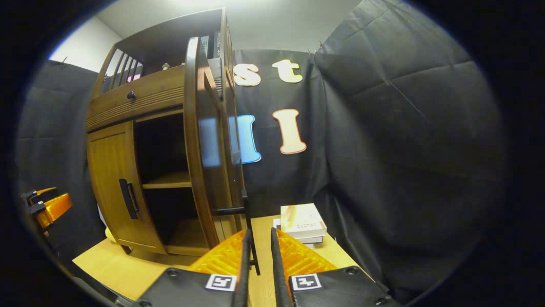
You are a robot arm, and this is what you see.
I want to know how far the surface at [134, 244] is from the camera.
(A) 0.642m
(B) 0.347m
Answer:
B
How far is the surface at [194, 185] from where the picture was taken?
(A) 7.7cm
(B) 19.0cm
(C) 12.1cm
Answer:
C
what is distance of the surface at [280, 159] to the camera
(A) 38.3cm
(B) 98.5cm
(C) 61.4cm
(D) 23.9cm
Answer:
B
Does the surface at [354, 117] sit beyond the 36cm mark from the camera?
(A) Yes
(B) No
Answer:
A
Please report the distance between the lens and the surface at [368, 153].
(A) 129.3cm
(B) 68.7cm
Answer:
B
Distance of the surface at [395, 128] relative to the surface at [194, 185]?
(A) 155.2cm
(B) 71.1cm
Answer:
B
